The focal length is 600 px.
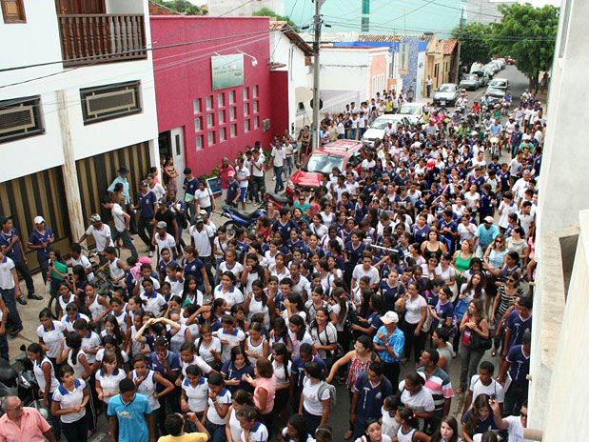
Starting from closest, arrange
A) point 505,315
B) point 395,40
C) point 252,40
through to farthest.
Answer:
1. point 505,315
2. point 252,40
3. point 395,40

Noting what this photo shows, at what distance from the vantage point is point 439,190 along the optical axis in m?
13.2

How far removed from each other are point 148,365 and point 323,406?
7.29 feet

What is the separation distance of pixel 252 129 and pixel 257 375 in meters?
14.9

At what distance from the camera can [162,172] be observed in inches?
626

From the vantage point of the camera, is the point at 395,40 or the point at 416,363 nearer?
the point at 416,363

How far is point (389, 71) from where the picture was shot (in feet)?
126

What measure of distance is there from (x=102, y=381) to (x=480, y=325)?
451 cm

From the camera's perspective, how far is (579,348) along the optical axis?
3.23 meters

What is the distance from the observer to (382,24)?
63.5 metres

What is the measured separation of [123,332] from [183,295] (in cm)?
119

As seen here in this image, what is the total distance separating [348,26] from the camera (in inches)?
2338

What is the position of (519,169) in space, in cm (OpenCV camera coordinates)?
(556, -128, 1477)

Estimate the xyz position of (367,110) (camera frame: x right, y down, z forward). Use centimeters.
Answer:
(343, -515, 2797)

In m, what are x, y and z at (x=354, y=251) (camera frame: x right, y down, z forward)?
(1.01, 0.50, 10.05)

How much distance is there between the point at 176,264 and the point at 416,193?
548 centimetres

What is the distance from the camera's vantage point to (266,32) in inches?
814

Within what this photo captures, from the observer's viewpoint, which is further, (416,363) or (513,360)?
(416,363)

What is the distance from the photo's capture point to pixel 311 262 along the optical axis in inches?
370

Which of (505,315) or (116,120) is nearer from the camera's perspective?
(505,315)

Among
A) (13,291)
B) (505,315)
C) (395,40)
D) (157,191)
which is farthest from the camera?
(395,40)

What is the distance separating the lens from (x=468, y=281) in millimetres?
8391

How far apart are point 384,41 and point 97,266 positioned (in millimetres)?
36042
